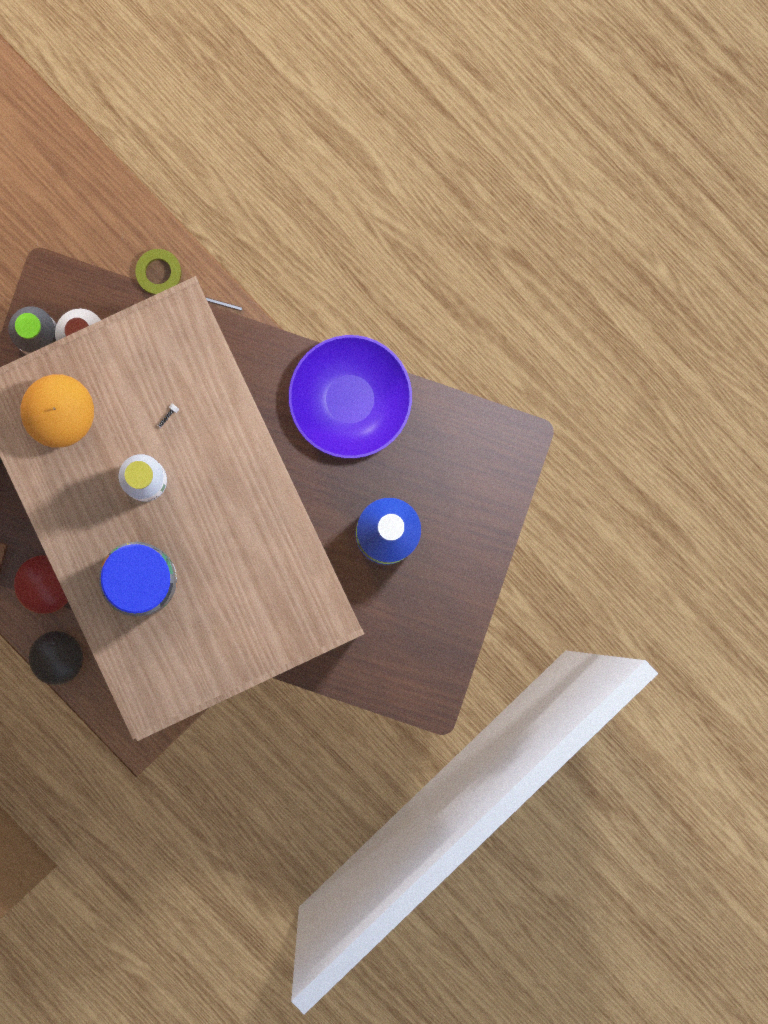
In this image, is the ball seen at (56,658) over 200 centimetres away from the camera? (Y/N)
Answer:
Y.
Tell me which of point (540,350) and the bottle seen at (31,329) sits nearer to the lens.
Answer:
The bottle seen at (31,329).
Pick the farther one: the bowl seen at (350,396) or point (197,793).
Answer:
Point (197,793).
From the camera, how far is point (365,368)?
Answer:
415 centimetres.
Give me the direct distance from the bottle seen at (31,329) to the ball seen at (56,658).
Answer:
40 centimetres.
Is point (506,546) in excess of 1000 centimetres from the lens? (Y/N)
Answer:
N.
